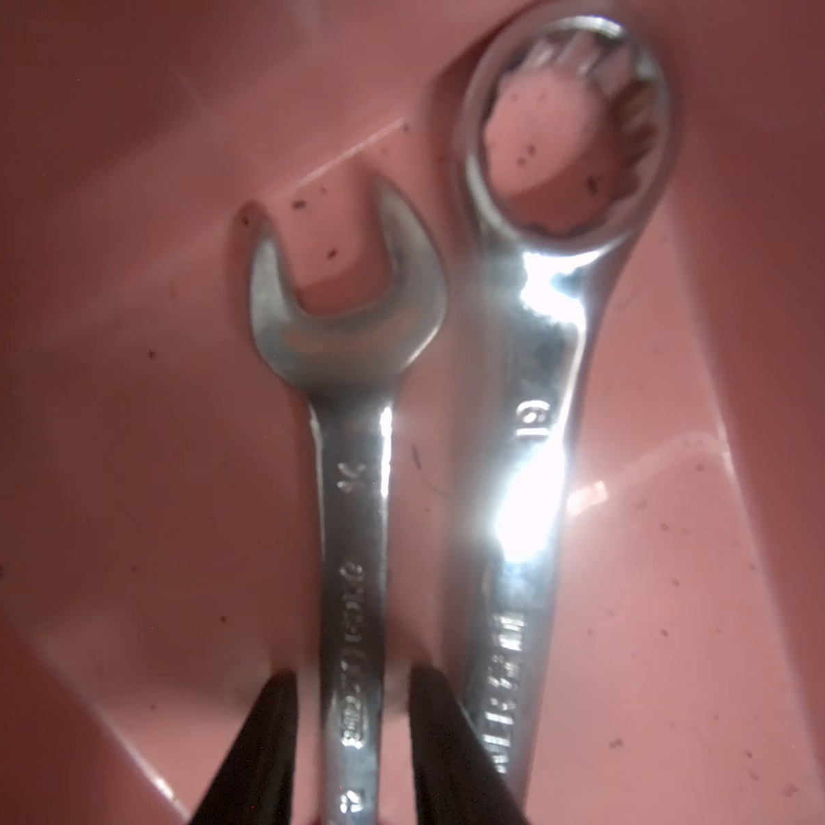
1. Identify whether the end effector should move up or down in the wrist image to point at the smaller open-ended wrench at (346, 356). Use a full sentence.
For the fingers to point right at the smaller open-ended wrench at (346, 356), the wrist-cam view says move up.
2. How much reach is still needed along the approach axis to get level with the smaller open-ended wrench at (346, 356)? Use a full sentence.
The along-axis distance from the fingertips to the smaller open-ended wrench at (346, 356) works out to 8 millimetres.
